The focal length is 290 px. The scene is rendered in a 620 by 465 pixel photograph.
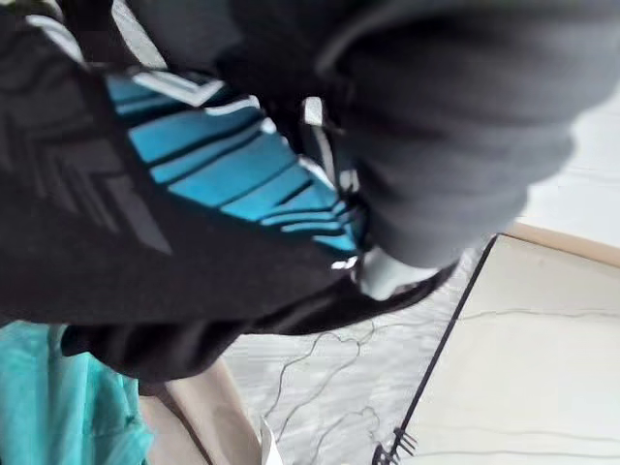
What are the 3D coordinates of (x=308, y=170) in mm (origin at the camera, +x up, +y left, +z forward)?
(22, 3, 89)

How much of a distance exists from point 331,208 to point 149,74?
0.191 ft

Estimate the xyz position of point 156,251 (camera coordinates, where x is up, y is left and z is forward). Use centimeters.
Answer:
(-0.2, 4.4, 8.0)

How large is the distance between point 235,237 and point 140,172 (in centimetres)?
2.8

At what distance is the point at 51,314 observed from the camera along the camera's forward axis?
3.27 inches

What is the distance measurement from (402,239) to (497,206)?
2.3 cm

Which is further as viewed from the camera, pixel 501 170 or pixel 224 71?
pixel 224 71

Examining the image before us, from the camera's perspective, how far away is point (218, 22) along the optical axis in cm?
8.2

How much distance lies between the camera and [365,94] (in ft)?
0.203

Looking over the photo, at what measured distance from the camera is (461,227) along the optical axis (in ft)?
0.240

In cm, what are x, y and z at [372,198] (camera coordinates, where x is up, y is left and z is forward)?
(1.2, -1.4, 7.7)

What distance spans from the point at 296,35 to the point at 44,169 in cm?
6.9

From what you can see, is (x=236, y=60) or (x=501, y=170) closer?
(x=501, y=170)

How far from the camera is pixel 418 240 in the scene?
7.8 centimetres

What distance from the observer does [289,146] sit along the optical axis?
9.0 centimetres

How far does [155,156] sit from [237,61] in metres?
0.039

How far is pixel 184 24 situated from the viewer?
8.3 centimetres

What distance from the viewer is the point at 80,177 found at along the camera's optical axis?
0.231 feet

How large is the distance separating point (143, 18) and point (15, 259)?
7.5 cm

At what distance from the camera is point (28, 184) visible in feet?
0.216
